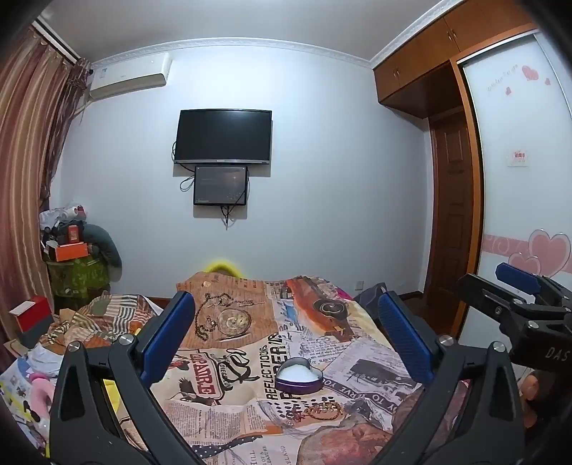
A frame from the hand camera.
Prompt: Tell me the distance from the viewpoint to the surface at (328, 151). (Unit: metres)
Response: Around 1.698 m.

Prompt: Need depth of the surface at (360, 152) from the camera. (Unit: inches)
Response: 69.3 in.

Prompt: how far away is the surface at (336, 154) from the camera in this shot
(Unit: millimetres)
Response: I'd estimate 1715 mm.

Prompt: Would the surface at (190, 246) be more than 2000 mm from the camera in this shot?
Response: no

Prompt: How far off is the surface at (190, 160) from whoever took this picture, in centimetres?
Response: The camera is 141.0 cm from the surface at (190, 160).

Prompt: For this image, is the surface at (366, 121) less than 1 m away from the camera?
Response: no

